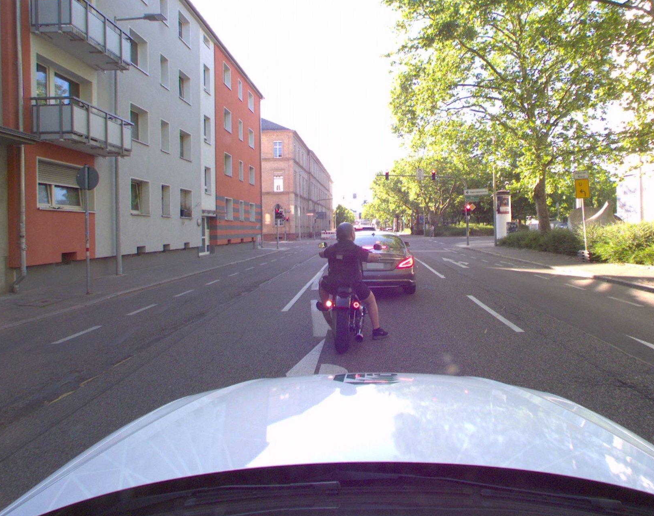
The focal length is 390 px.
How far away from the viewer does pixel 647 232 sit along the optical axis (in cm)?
1230

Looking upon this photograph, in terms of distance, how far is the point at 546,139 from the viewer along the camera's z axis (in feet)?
64.7

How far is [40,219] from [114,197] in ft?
10.2

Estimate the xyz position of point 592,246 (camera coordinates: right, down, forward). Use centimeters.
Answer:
(1034, -46, 1434)

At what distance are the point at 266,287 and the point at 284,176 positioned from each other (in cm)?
3975

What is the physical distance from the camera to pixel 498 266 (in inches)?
569

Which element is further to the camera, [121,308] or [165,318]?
[121,308]

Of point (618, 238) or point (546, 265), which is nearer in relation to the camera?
point (618, 238)

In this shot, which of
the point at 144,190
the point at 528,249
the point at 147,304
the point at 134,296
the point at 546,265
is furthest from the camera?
the point at 528,249

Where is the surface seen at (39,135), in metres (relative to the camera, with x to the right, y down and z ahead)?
(-7.30, -3.14, 10.44)

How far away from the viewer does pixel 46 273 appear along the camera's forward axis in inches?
448

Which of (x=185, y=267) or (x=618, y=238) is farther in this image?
(x=185, y=267)

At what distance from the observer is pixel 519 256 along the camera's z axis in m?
17.8

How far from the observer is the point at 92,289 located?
10838mm

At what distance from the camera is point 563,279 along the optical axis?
1056 centimetres

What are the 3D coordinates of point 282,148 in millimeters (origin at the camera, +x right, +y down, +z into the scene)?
(-5440, -13625, 48522)

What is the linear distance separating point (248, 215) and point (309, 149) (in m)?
33.1

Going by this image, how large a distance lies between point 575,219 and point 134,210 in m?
18.9

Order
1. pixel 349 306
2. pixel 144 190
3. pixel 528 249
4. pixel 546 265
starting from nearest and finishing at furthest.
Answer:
pixel 349 306 < pixel 546 265 < pixel 144 190 < pixel 528 249

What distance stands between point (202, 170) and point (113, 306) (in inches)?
527

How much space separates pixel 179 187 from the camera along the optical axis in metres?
18.3

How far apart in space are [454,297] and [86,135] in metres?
10.3

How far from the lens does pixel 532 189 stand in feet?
66.0
